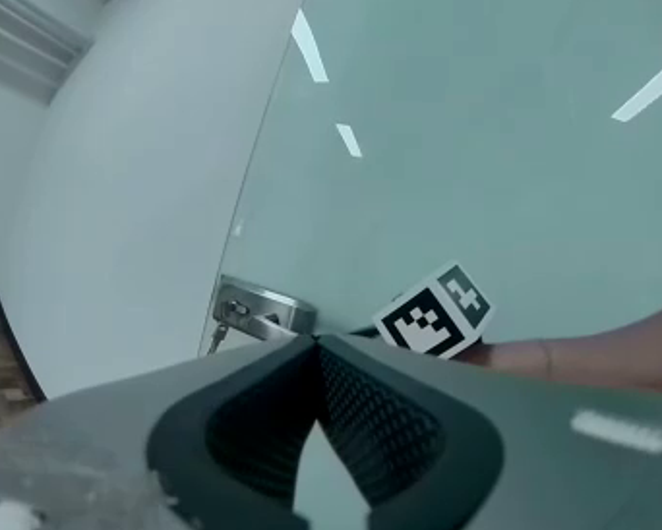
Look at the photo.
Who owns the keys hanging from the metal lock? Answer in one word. Unknown
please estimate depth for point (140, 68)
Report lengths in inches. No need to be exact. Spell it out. Thirty-one inches.
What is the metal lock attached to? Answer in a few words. The edge of the glass panel
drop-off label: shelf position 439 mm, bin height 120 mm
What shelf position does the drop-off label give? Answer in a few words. 439 mm
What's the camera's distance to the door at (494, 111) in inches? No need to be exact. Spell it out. Fourteen inches.
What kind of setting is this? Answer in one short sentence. It is indoors, in front of a greenish glass panel beside a pale wall.
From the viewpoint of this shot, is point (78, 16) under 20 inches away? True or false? False.
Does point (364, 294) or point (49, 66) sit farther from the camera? Point (49, 66).
